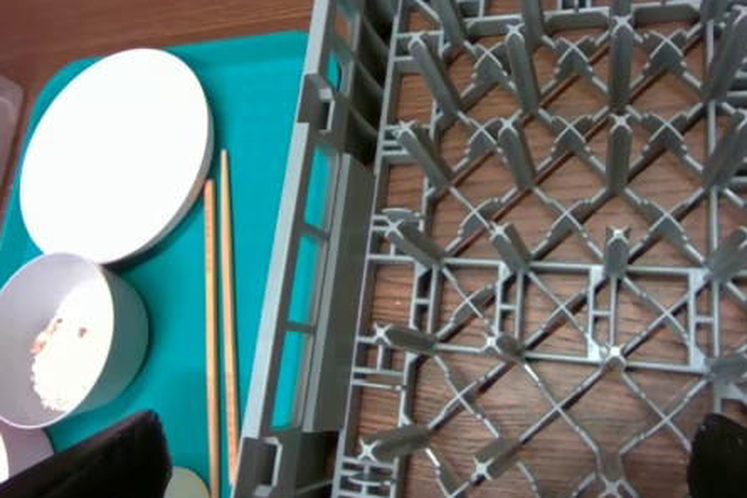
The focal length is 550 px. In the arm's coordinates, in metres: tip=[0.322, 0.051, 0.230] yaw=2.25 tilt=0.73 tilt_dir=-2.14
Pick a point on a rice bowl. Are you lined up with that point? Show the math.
Rice bowl: pixel (61, 345)
Going straight down, the gripper lands at: (535, 404)
Offset right in the picture: about -0.344 m
Offset up in the picture: about 0.034 m
Picture right, in the arm's axes = (cos(yaw), sin(yaw)) = (cos(2.25), sin(2.25)) = (-0.628, 0.778)
Picture up, in the arm's axes = (-sin(yaw), cos(yaw)) = (-0.778, -0.628)
Move = offset right * picture right + offset up * picture up = -0.344 * (-0.628, 0.778) + 0.034 * (-0.778, -0.628) = (0.190, -0.289) m
Target = tip + move = (0.322, 0.051) + (0.190, -0.289) = (0.512, -0.238) m
Length of the move = sqrt(0.190^2 + (-0.289)^2) = 0.346 m
Lined up (within 0.02 m)? 0.346 >= 0.02, so no
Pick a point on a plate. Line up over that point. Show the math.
Plate: pixel (115, 153)
Going straight down, the gripper lands at: (535, 404)
Offset right in the picture: about -0.332 m
Offset up in the picture: about 0.189 m
Picture right, in the arm's axes = (cos(yaw), sin(yaw)) = (cos(2.25), sin(2.25)) = (-0.628, 0.778)
Picture up, in the arm's axes = (-sin(yaw), cos(yaw)) = (-0.778, -0.628)
Move = offset right * picture right + offset up * picture up = -0.332 * (-0.628, 0.778) + 0.189 * (-0.778, -0.628) = (0.061, -0.377) m
Target = tip + move = (0.322, 0.051) + (0.061, -0.377) = (0.383, -0.326) m
Length of the move = sqrt(0.061^2 + (-0.377)^2) = 0.382 m
Lined up before the move (within 0.02 m)? 0.382 >= 0.02, so no
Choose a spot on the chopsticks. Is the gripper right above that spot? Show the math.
Chopsticks: pixel (229, 312)
Going straight down, the gripper lands at: (535, 404)
Offset right in the picture: about -0.205 m
Offset up in the picture: about 0.056 m
Picture right, in the arm's axes = (cos(yaw), sin(yaw)) = (cos(2.25), sin(2.25)) = (-0.628, 0.778)
Picture up, in the arm's axes = (-sin(yaw), cos(yaw)) = (-0.778, -0.628)
Move = offset right * picture right + offset up * picture up = -0.205 * (-0.628, 0.778) + 0.056 * (-0.778, -0.628) = (0.085, -0.195) m
Target = tip + move = (0.322, 0.051) + (0.085, -0.195) = (0.407, -0.144) m
Length of the move = sqrt(0.085^2 + (-0.195)^2) = 0.213 m
Lined up (within 0.02 m)? 0.213 >= 0.02, so no
